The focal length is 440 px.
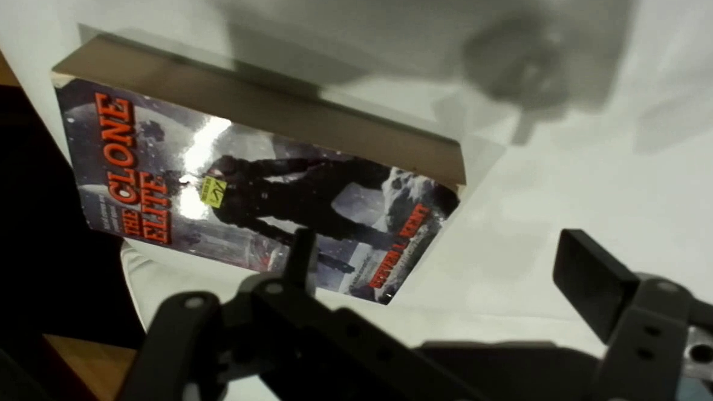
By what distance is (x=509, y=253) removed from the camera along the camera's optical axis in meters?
0.267

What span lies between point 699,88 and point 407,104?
12.3 centimetres

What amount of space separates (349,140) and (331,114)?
0.066 ft

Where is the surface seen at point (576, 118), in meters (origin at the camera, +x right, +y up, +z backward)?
(0.101, 0.038, -0.205)

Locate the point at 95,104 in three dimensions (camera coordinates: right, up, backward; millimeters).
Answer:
(-105, 38, -176)

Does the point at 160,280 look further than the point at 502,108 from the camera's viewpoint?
Yes

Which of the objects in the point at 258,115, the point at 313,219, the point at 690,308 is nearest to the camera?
the point at 690,308

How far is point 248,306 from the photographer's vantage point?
114mm

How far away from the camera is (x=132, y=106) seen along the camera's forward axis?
17.6cm

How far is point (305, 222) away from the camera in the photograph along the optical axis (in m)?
0.213

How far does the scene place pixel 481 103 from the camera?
20.4 cm

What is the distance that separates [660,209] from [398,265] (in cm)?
14.1

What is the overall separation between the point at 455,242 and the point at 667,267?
0.405 ft

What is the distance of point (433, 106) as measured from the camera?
8.18 inches

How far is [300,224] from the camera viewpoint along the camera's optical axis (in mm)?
214

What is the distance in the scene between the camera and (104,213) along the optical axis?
22.1 cm

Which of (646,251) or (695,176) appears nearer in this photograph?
(695,176)

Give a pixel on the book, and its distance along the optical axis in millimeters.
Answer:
(250,186), 200 millimeters
